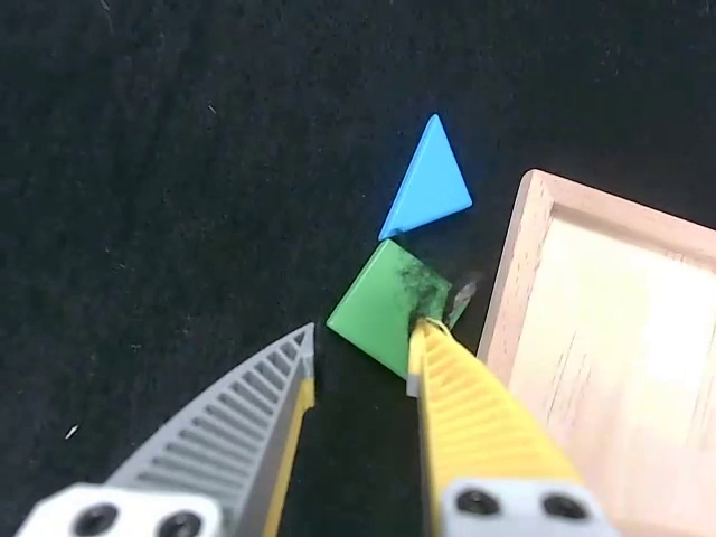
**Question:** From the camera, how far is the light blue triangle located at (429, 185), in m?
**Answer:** approx. 0.165 m

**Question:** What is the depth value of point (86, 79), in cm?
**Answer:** approx. 16.1 cm

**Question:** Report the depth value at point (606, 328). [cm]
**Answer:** approx. 17.6 cm

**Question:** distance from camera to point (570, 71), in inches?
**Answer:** approx. 7.1 in

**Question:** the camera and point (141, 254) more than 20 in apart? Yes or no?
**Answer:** no

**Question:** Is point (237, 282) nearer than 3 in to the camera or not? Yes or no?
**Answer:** no

